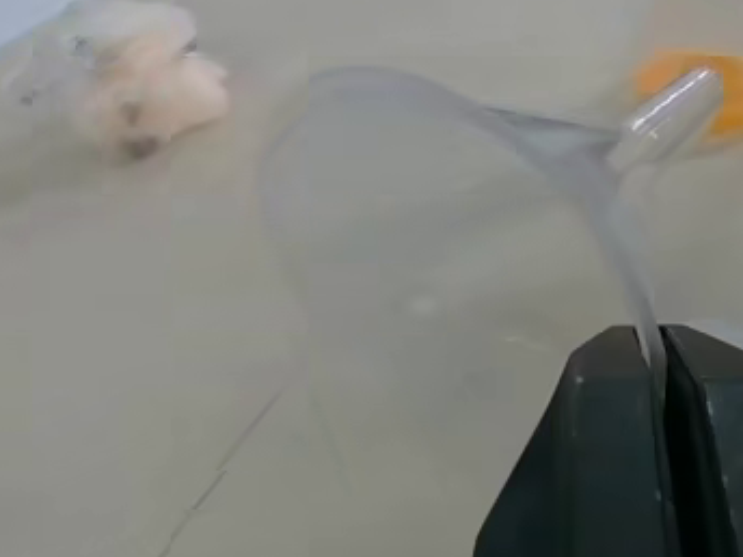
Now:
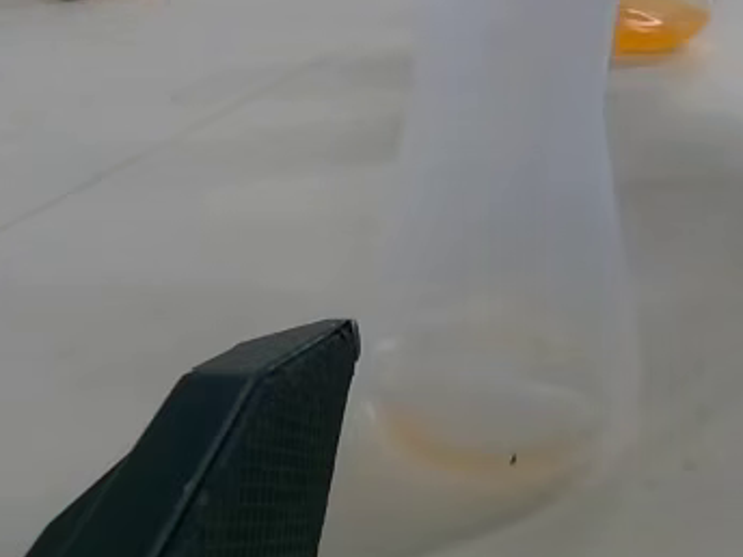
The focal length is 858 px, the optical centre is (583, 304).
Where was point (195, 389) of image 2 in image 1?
on the gripper
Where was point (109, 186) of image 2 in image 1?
[244, 405]
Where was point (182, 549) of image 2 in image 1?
on the gripper
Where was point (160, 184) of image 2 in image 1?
[288, 393]
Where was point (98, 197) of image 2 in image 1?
[238, 421]
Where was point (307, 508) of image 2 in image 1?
on the gripper
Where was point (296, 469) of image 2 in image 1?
on the gripper
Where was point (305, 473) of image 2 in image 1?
on the gripper
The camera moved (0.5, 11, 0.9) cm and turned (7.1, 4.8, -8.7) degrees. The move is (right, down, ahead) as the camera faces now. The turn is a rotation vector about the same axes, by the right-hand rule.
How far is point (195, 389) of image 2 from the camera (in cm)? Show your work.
Match in image 1: it moves with the camera, so can't triangulate
Depth by eye ≈ 7.4 cm
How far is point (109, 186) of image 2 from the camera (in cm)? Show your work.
Match in image 1: (244, 405)
Lens distortion: small
Corrected for the turn = (244, 405) rotated by (-7.1, -4.8, 8.7) degrees = (130, 459)
Shift in y = 459 - 186 = 273 px
Pixels from centre = 459 - 304 = 155 px
Depth = (focal length · move down - pixels from centre · move ahead) / shift = (858 · 11 - 155 · 0.9) / 273 = (9438 - 139.5) / 273 = 9298.5 / 273 = 34.1 cm
